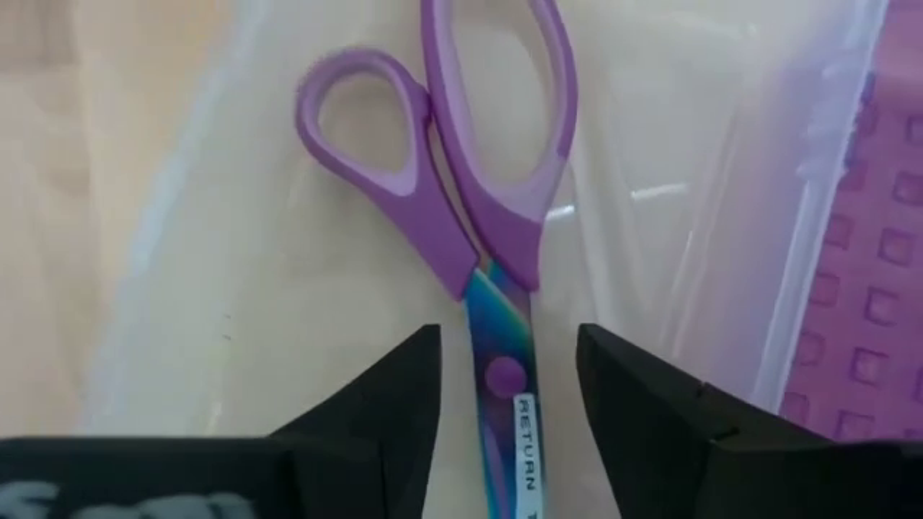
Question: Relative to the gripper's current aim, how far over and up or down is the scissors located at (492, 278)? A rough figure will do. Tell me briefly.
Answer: Shift 3 millimetres left and 10 millimetres up.

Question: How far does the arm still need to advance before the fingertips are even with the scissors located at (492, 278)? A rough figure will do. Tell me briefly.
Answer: About 14 millimetres, forward only.

